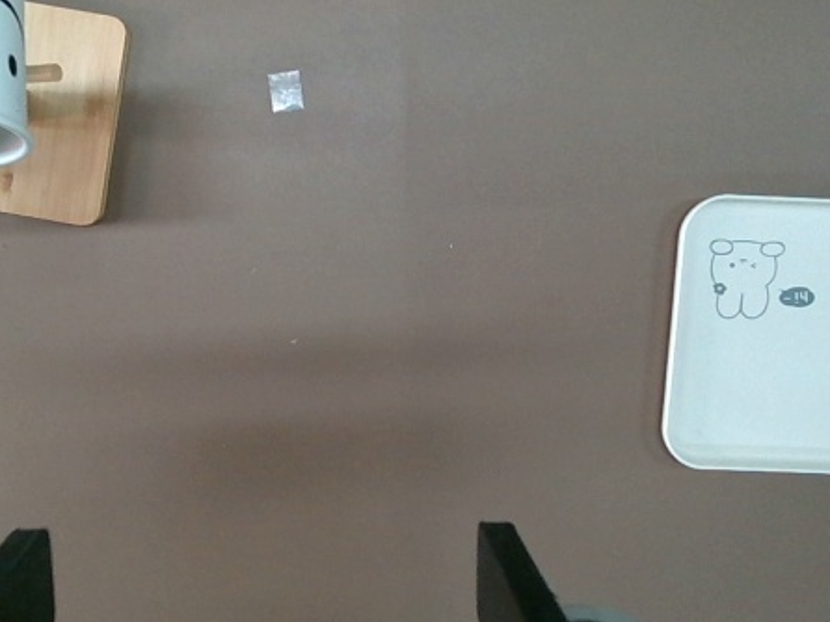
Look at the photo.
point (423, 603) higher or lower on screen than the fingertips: lower
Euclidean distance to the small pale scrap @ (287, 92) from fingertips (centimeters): 44
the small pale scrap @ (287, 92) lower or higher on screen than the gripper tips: higher
